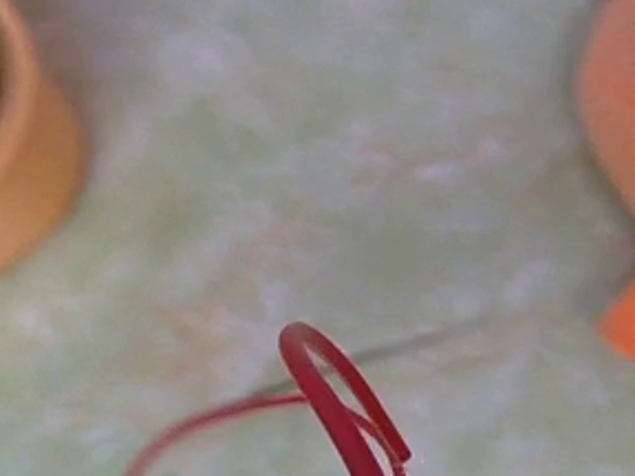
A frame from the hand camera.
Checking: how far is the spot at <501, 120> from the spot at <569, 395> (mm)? 106
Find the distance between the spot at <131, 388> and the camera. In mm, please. 317
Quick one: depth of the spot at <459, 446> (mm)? 285
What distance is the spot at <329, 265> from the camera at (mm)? 317
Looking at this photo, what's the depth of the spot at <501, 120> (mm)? 321
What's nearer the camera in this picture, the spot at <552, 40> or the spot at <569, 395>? spot at <569, 395>
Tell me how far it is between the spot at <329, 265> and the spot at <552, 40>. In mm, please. 121
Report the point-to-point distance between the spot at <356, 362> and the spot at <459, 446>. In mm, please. 47
